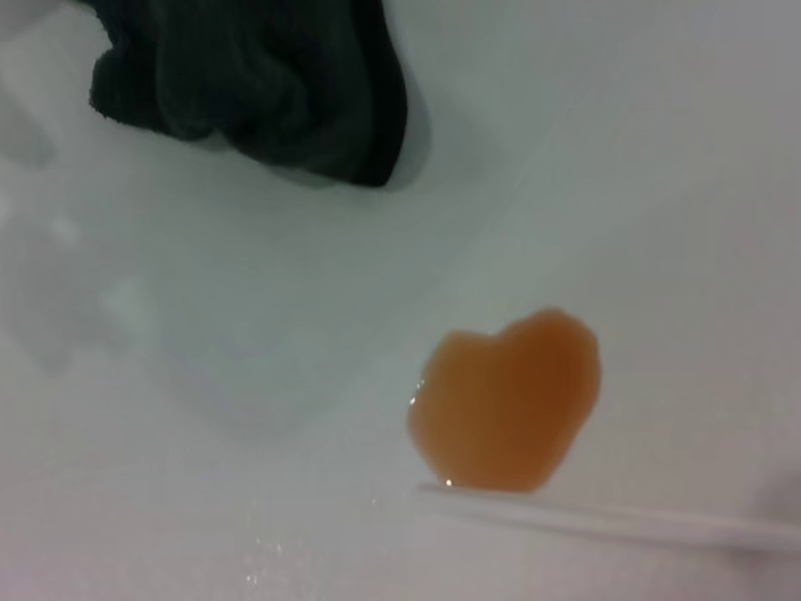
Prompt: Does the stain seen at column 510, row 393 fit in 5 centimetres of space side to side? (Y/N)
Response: Y

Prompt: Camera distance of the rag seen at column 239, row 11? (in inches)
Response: The depth is 10.1 inches.

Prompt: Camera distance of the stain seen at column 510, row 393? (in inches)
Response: That's 9.0 inches.

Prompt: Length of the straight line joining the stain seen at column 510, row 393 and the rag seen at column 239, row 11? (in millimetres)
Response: Just about 121 millimetres.

